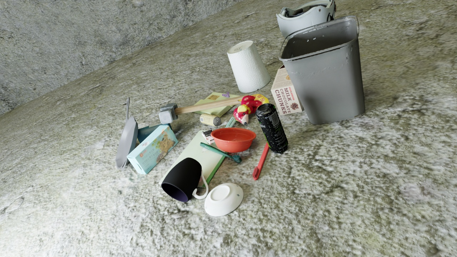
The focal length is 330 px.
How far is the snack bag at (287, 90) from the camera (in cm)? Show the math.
Opposite edges: (280, 66), (300, 112)
Actual size: about 16.1 cm
Size in pixels = sqrt((300 - 280)^2 + (112 - 66)^2) = 50 px
Depth = focal length * actual size / size in pixels = 330 * 16.1 / 50 = 106.3 cm
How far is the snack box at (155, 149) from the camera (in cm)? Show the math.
Opposite edges: (133, 167), (172, 130)
Actual size: about 18.0 cm
Size in pixels = sqrt((172 - 133)^2 + (167 - 130)^2) = 54 px
Depth = focal length * actual size / size in pixels = 330 * 18.0 / 54 = 110.0 cm
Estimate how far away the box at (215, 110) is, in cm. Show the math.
Opposite edges: (194, 112), (239, 95)
Actual size: about 18.4 cm
Size in pixels = sqrt((239 - 194)^2 + (112 - 95)^2) = 48 px
Depth = focal length * actual size / size in pixels = 330 * 18.4 / 48 = 126.5 cm
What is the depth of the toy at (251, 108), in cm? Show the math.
Opposite edges: (235, 120), (262, 94)
Actual size: about 12.2 cm
Size in pixels = sqrt((262 - 235)^2 + (120 - 94)^2) = 37 px
Depth = focal length * actual size / size in pixels = 330 * 12.2 / 37 = 108.8 cm
